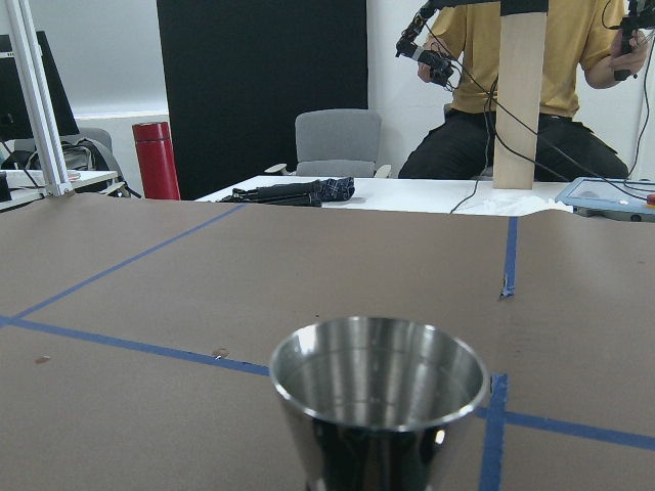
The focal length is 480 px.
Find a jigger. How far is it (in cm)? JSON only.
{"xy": [379, 393], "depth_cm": 22.8}
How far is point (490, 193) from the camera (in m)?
1.15
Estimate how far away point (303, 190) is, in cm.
107.8
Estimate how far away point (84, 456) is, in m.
0.26
